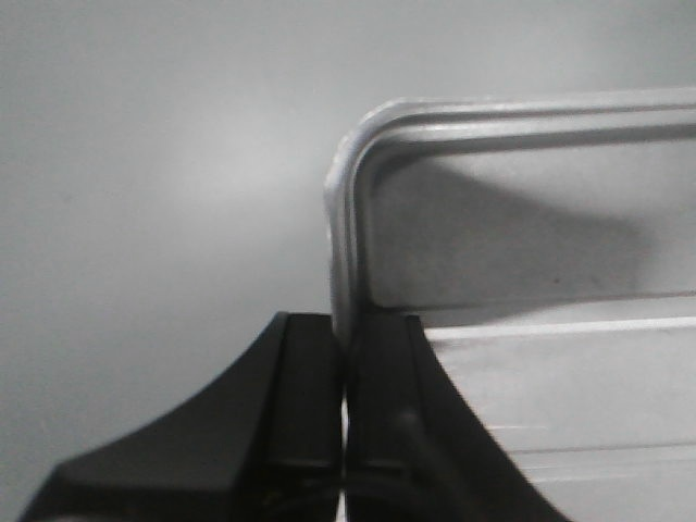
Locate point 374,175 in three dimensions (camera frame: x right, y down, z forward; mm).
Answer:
(10, -16, 141)

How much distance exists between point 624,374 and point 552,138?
78 mm

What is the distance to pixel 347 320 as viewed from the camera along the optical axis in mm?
119

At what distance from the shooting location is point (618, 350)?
161 millimetres

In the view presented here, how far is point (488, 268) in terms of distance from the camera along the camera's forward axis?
15.1 centimetres

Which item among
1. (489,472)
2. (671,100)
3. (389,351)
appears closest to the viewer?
(489,472)

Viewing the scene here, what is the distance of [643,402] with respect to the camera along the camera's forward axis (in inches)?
6.93

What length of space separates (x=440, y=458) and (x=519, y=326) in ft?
0.297

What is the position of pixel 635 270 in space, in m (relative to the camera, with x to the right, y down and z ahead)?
(0.086, 0.010, 0.155)

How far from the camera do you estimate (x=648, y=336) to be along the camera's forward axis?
0.160m

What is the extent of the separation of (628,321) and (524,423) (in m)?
0.052

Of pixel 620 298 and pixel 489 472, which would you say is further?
pixel 620 298

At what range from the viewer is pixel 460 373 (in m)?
0.160

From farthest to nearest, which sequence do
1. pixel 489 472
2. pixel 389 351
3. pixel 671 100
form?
pixel 671 100
pixel 389 351
pixel 489 472

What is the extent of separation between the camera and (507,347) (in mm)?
156

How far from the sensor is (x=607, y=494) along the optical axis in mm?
202

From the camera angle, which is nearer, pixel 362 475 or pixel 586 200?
pixel 362 475

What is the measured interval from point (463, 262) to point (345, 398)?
0.199 ft

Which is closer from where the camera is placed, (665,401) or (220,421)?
(220,421)

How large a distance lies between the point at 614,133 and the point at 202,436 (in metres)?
0.127

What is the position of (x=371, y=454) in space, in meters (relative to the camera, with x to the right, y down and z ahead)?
(0.005, 0.029, 0.073)

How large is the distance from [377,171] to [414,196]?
1.2cm

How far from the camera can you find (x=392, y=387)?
0.291 ft
